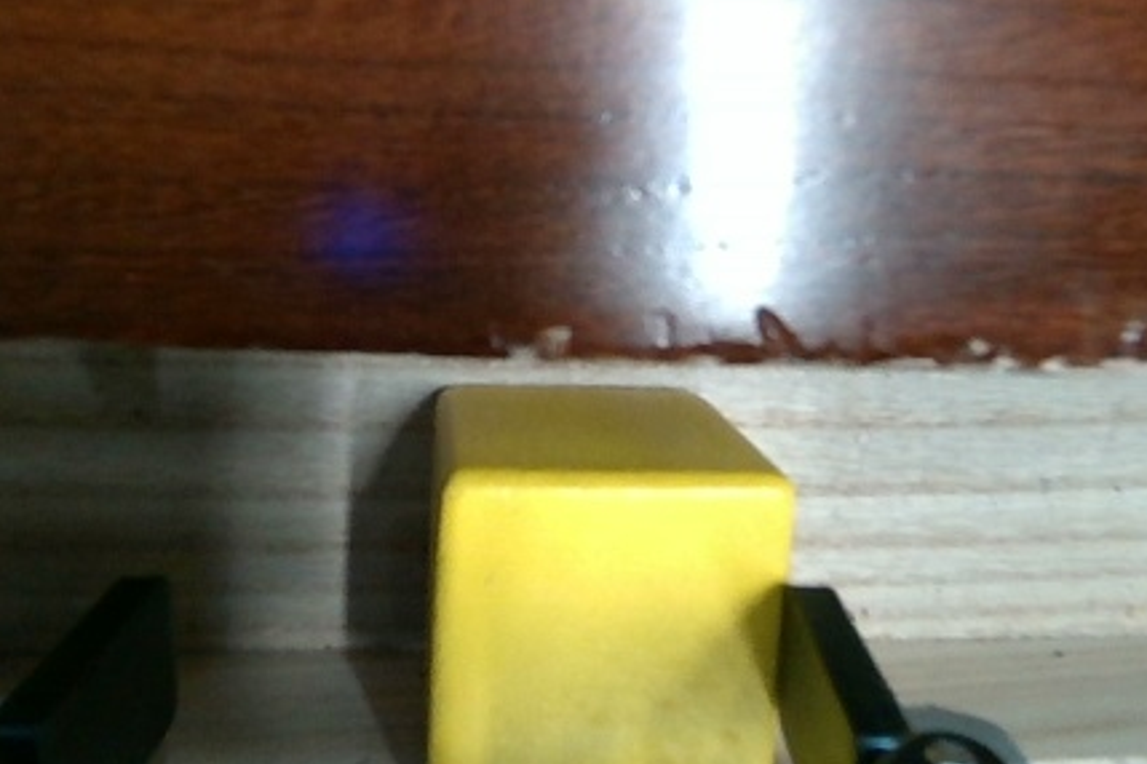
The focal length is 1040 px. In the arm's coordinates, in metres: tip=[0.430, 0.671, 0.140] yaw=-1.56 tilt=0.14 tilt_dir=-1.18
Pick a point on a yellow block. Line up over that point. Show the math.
Yellow block: at (610, 522)
Where the gripper would land: (486, 610)
Error right in the image: about 0.016 m
Error up in the image: about 0.022 m
Image right, in the arm's axes = (cos(yaw), sin(yaw)) = (cos(-1.56), sin(-1.56)) = (0.011, -1.000)
Image up, in the arm's axes = (-sin(yaw), cos(yaw)) = (1.000, 0.011)
Move = error right * image right + error up * image up = 0.016 * (0.011, -1.000) + 0.022 * (1.000, 0.011) = (0.022, -0.016) m
Target = tip + move = (0.430, 0.671) + (0.022, -0.016) = (0.452, 0.655) m
Distance to move = sqrt(0.022^2 + (-0.016)^2) = 0.027 m
Lined up before the move (within 0.02 m)? 0.027 >= 0.02, so no
